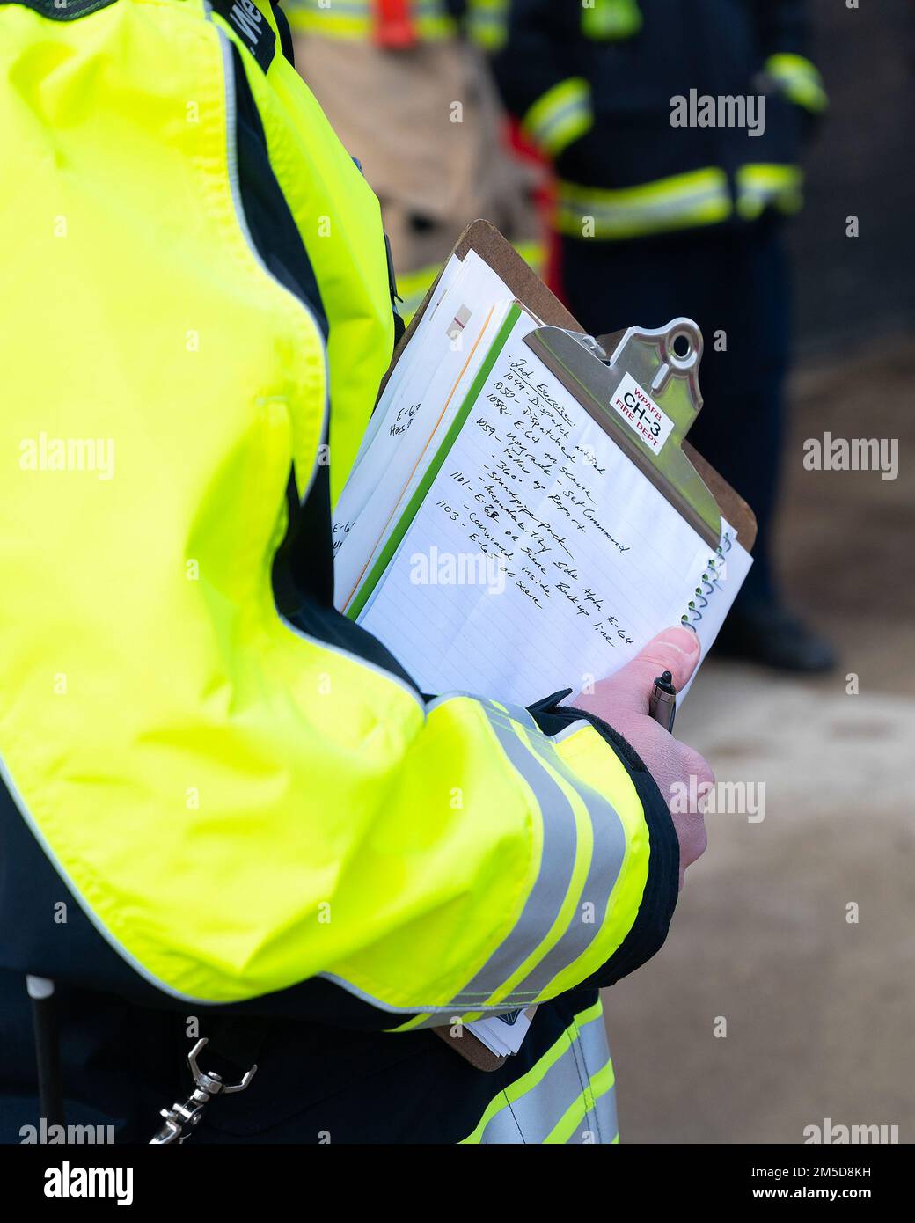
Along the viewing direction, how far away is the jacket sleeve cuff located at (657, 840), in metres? 0.995 m from the camera.
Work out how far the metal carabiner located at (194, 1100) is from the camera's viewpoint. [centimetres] Maybe 95.4 cm.
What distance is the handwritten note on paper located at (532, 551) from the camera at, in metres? I'd estimate 1.075 m.
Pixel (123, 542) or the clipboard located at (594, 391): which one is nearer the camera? The nearer one is pixel (123, 542).
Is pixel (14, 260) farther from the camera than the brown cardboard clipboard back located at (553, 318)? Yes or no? No.
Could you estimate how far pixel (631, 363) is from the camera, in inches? Close to 43.1 in.
